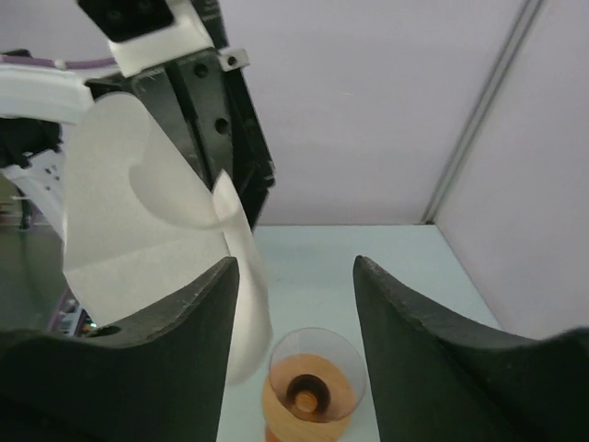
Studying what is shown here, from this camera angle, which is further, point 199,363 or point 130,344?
point 199,363

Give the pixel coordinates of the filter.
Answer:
(138, 212)

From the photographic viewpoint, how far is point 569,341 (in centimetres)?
3.7

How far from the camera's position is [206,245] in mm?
152

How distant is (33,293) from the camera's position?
681 mm

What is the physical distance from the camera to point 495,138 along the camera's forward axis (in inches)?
31.49

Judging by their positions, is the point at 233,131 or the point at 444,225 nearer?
the point at 233,131

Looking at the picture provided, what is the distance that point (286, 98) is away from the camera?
0.76 m

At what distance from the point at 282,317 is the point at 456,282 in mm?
432

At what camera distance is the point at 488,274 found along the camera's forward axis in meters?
0.81

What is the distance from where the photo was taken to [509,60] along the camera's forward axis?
0.75m

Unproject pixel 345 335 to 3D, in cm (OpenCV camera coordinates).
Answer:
(9.1, 21.9, 69.9)

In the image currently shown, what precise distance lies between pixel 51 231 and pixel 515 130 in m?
1.04

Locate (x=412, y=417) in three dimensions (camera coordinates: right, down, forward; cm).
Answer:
(2.5, 4.3, 7.9)

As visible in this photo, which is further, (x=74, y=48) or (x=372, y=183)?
(x=372, y=183)

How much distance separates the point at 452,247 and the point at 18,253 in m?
1.01

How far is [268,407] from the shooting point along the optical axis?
0.44m

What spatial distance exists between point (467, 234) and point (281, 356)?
62.5 centimetres
